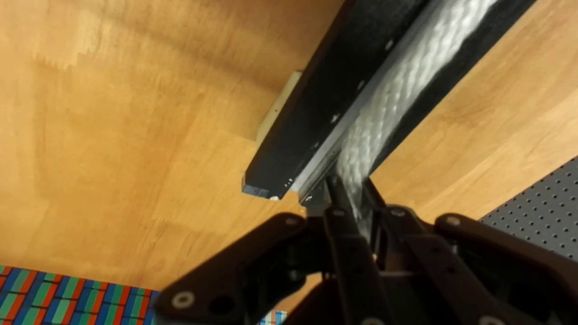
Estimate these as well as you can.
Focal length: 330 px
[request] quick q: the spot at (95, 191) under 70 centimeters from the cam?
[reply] yes
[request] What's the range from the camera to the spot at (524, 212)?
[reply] approx. 73.4 centimeters
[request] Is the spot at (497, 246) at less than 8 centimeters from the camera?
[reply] no
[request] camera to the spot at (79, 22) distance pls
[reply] approx. 18.5 centimeters
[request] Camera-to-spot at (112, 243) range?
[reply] approx. 33.6 centimeters
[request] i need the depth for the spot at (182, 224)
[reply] approx. 32.2 centimeters
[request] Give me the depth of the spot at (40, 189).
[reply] approx. 27.5 centimeters
